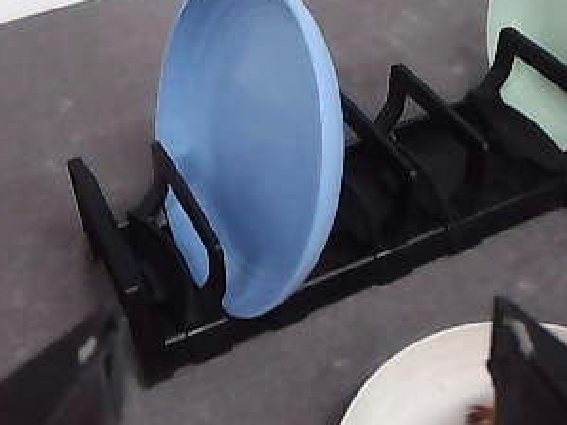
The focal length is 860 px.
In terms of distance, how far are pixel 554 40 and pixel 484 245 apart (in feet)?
0.56

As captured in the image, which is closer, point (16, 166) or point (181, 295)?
point (181, 295)

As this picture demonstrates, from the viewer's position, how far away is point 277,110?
0.48 meters

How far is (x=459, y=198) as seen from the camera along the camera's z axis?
0.56 m

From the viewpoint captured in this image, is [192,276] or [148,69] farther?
[148,69]

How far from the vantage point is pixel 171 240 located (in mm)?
540

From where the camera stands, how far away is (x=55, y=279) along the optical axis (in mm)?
555

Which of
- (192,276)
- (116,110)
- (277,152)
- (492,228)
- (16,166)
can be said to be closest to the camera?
(277,152)

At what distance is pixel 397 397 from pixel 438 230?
0.12 meters

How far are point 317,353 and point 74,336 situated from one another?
0.40 meters

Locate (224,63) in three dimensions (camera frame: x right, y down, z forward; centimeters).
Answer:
(-3.6, -9.2, 52.6)

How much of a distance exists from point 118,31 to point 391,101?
28.8 centimetres

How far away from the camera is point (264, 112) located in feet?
1.63

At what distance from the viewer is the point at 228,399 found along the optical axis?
0.49 meters

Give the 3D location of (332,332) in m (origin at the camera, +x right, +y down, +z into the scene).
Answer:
(0.029, 0.070, 0.514)

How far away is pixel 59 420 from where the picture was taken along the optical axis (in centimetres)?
10.0

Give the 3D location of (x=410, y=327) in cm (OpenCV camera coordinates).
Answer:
(7.5, 6.7, 51.4)

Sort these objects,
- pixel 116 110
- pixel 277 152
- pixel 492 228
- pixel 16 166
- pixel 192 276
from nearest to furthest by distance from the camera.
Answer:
1. pixel 277 152
2. pixel 192 276
3. pixel 492 228
4. pixel 16 166
5. pixel 116 110

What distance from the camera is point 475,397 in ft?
1.56

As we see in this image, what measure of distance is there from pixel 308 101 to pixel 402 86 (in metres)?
0.16

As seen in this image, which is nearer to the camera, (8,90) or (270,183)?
(270,183)

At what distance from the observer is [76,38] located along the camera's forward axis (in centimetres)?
75.9

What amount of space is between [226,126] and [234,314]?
0.396ft
